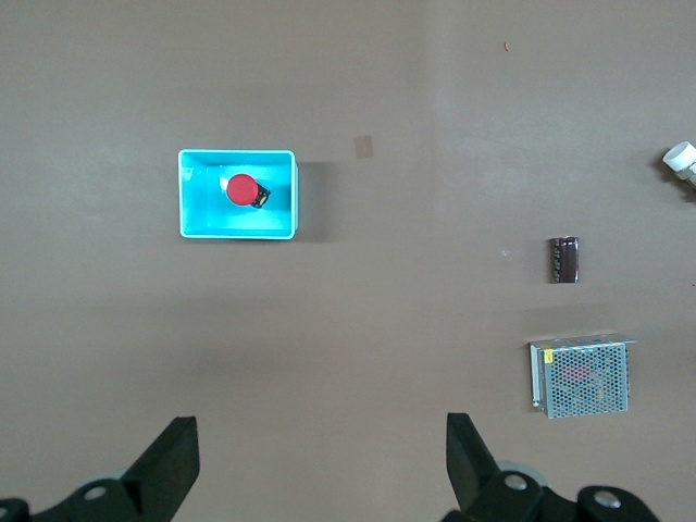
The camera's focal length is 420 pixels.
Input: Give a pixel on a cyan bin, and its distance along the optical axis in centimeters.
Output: 197,223, 55.9cm
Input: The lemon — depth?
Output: This image doesn't seem to have a lemon in it.
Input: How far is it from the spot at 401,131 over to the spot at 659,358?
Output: Approximately 49.0cm.
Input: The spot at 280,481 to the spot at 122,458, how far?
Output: Approximately 24.4cm.
